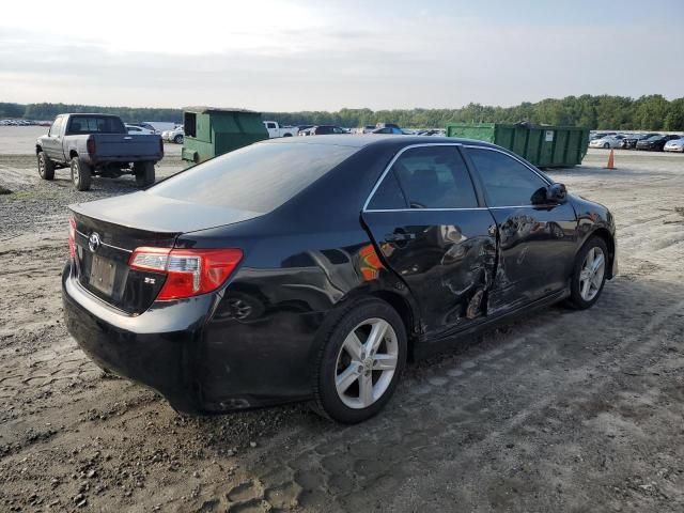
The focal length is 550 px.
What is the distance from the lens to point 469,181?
390 cm

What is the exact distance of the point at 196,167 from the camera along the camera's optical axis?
3.93 m

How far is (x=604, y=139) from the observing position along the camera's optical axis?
51.2 meters

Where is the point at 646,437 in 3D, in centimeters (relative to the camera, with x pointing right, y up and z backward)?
(170, -101, -308)

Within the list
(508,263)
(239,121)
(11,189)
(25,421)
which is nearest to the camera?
(25,421)

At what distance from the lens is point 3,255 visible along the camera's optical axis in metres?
6.68

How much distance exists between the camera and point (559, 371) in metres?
3.90

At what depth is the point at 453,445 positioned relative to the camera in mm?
2973

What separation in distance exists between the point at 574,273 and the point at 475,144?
1.68 metres

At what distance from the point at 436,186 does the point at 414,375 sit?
4.28ft

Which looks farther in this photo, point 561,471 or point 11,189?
point 11,189

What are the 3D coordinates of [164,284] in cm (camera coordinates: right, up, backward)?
(-82, -13, -255)

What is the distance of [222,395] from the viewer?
262 centimetres

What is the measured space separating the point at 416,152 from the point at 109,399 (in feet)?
8.13

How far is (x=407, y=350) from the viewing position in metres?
3.46

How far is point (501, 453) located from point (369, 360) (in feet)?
2.79

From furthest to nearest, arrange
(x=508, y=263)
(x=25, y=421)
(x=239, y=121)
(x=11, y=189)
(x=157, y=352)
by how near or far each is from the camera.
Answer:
(x=239, y=121) > (x=11, y=189) > (x=508, y=263) > (x=25, y=421) > (x=157, y=352)

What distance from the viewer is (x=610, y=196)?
14406 millimetres

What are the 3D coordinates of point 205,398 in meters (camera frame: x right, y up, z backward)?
(-0.64, -0.66, -2.58)

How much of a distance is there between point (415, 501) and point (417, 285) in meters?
1.25

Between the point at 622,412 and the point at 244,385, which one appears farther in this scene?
the point at 622,412

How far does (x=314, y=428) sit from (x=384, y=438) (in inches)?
15.8
